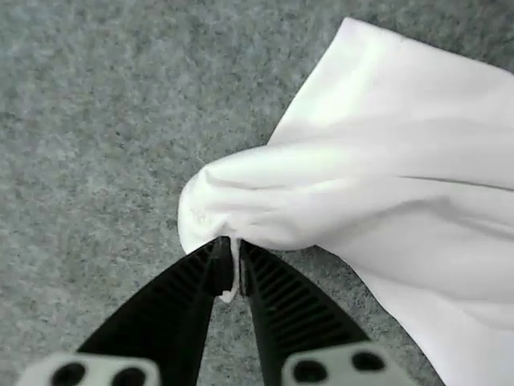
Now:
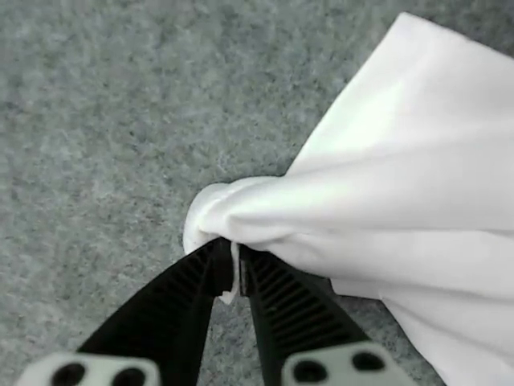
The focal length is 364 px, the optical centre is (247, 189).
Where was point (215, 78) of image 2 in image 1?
[188, 80]
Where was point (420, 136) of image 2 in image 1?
[370, 122]
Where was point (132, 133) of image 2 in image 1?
[118, 133]
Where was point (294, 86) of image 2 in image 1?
[258, 83]
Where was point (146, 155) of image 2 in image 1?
[132, 152]
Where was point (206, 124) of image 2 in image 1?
[183, 121]
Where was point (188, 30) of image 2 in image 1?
[160, 39]
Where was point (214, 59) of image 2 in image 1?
[186, 64]
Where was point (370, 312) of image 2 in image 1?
[340, 275]
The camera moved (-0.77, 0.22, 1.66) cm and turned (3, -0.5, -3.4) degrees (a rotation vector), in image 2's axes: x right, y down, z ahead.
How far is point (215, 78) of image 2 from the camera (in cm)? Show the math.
Same point in image 1: (188, 80)
Lens distortion: small
With the camera's turn undone = (188, 80) rotated by (-3, 0.5, 3.4) degrees = (198, 97)
Parallax in y = 97 - 78 = 19 px
Pixels from centre = 97 - 189 = -92 px
Depth = (focal length * move down - pixels from centre * move ahead) / parallax = (364 * 0.22 - (-92) * 1.66) / 19 = (80.08 - (-152.72)) / 19 = 232.8 / 19 = 12.3 cm
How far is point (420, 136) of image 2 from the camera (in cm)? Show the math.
Same point in image 1: (370, 122)
Lens distortion: small
With the camera's turn undone = (370, 122) rotated by (-3, 0.5, 3.4) degrees = (376, 149)
Parallax in x = 376 - 420 = -44 px
Pixels from centre = 376 - 247 = 129 px
Depth = (focal length * move right - pixels from centre * move ahead) / parallax = (364 * (-0.77) - 129 * 1.66) / (-44) = (-280.28 - 214.14) / (-44) = -494.42 / (-44) = 11.2 cm
